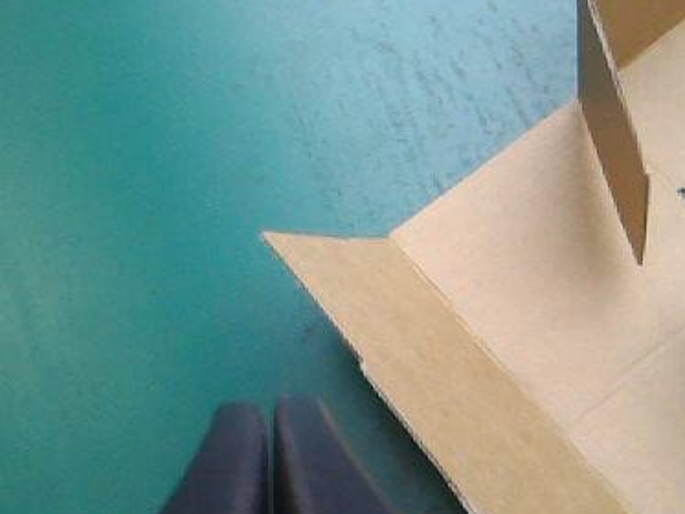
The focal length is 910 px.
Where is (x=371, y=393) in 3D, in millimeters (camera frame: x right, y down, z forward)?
(12, 56, 379)

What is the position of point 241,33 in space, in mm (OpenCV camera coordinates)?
(-50, -111, 445)

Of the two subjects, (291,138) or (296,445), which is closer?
(296,445)

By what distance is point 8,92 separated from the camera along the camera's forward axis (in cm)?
45.6

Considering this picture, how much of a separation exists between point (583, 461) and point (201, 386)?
0.156 metres

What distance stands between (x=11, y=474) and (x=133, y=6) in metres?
0.239

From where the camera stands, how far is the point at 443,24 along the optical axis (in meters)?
0.428

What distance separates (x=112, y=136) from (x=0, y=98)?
2.75 inches

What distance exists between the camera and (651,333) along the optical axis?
0.369 m

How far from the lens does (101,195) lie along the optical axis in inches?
16.86

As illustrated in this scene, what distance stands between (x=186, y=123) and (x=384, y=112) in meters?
0.096

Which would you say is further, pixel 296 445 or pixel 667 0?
pixel 667 0

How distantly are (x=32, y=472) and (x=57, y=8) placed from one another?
0.787 feet

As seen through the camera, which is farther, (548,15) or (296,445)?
(548,15)

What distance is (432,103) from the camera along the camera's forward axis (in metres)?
0.417

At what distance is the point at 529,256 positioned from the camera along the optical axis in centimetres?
38.6

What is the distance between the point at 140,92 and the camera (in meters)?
0.443

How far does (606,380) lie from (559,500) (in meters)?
0.065

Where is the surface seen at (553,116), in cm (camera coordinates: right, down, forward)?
(9.1, -6.1, 40.4)

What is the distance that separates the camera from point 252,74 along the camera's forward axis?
1.432 feet

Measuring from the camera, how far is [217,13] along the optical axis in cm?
45.1
